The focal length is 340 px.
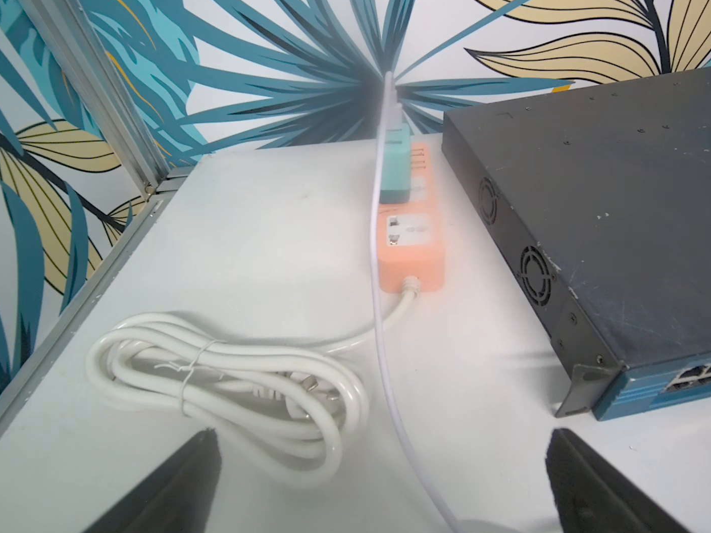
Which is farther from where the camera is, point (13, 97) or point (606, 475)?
point (13, 97)

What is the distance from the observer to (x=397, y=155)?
23.8cm

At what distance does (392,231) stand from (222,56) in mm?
291

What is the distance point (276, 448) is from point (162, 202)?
34.0cm

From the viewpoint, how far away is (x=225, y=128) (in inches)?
17.09

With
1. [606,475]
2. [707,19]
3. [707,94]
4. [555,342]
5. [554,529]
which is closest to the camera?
[606,475]

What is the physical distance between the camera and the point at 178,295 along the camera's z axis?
0.28 m

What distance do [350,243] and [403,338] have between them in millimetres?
101

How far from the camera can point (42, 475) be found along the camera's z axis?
20.3 centimetres

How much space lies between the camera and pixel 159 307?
27.5 centimetres

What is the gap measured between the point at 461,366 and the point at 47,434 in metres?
0.25

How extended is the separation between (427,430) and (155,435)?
0.15 m

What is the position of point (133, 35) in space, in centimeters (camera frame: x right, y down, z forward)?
(-23.5, -23.2, 37.2)

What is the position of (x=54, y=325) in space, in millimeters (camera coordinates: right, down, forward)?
(-285, 52, 351)

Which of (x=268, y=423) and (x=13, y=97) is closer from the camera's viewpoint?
(x=268, y=423)

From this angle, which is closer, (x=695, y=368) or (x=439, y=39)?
(x=695, y=368)

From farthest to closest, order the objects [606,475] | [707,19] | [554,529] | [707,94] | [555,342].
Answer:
[707,19] → [707,94] → [555,342] → [554,529] → [606,475]

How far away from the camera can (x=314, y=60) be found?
37.6 cm

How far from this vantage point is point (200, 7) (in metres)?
0.35

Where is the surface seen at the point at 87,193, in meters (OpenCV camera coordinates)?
(-0.291, -0.077, 0.393)

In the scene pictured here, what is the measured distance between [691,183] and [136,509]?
1.087ft

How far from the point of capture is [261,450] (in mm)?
176

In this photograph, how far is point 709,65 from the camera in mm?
357
